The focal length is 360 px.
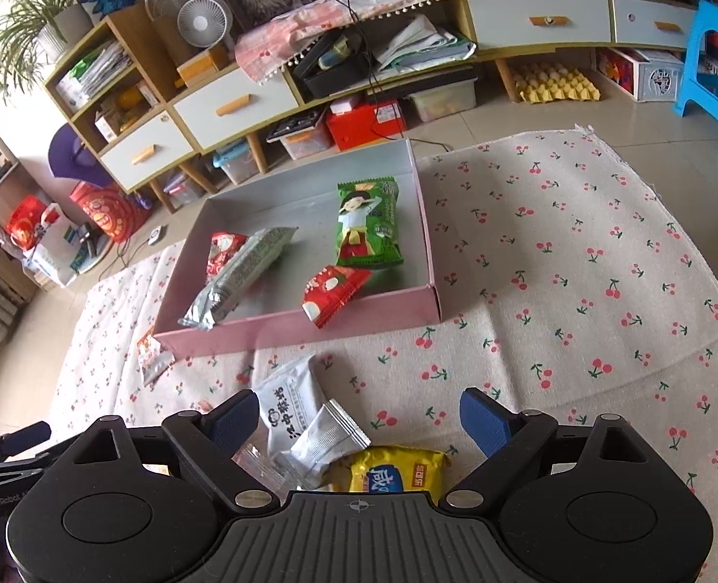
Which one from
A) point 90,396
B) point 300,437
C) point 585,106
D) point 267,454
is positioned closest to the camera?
point 300,437

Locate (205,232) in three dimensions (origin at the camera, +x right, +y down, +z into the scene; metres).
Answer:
(-0.178, -0.070, 0.389)

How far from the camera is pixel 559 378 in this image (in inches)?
7.95

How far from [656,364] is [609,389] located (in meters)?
0.04

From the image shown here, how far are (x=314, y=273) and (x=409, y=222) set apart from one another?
0.10 metres

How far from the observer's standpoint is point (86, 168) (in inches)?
41.69

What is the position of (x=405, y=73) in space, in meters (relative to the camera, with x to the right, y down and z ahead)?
(0.127, -0.606, 0.861)

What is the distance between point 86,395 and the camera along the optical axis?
353mm

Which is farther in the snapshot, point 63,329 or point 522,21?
point 63,329

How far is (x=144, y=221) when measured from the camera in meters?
1.36

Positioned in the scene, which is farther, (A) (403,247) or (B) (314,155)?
(B) (314,155)

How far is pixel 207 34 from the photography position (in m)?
0.83

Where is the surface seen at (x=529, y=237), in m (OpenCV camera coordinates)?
(0.142, -0.046, 0.275)

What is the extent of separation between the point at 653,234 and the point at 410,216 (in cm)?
22.5

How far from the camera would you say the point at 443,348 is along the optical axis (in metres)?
0.25

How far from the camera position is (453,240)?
30.0 cm

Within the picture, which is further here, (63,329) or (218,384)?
(63,329)

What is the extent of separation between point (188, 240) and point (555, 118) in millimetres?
1029

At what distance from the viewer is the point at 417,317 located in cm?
25.3

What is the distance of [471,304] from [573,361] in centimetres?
8.6

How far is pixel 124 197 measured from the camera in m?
1.28

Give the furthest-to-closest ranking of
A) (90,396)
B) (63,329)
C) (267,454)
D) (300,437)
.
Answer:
(63,329)
(90,396)
(267,454)
(300,437)

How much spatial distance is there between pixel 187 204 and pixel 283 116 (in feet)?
1.85
